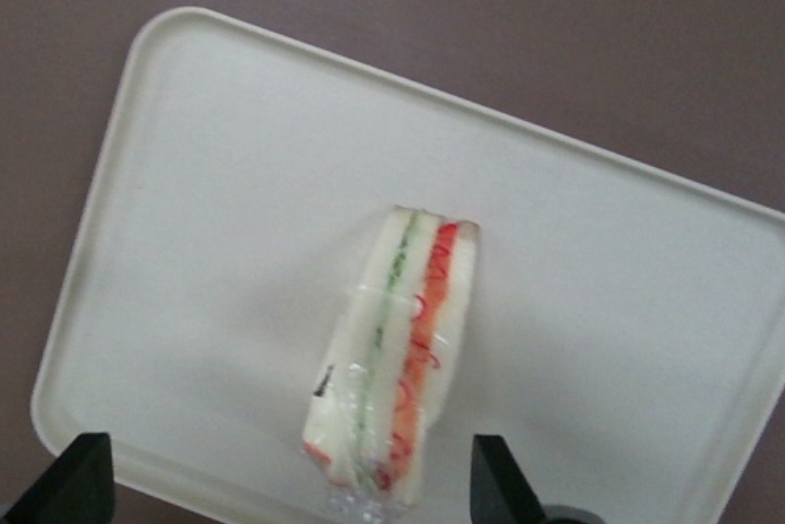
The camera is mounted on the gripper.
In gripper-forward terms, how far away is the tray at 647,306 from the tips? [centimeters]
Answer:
15.9cm.
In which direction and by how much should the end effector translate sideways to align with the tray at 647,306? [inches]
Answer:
Right 6.9in.
